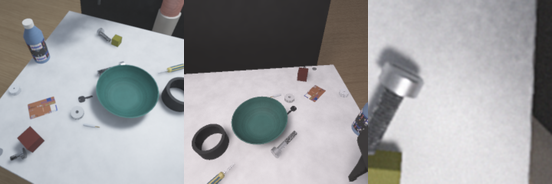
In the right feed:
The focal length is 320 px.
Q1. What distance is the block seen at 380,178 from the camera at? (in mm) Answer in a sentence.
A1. In camera coordinates, the block seen at 380,178 has a depth of 219 millimetres.

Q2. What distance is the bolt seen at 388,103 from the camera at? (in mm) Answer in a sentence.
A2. In camera coordinates, the bolt seen at 388,103 has a depth of 212 millimetres.

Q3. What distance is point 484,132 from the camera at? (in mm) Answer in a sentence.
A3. In camera coordinates, point 484,132 has a depth of 254 millimetres.

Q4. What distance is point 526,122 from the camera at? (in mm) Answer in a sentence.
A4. In camera coordinates, point 526,122 has a depth of 256 millimetres.

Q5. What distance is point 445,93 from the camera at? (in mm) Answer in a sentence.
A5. In camera coordinates, point 445,93 has a depth of 239 millimetres.

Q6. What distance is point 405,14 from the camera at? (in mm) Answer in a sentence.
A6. In camera coordinates, point 405,14 has a depth of 218 millimetres.

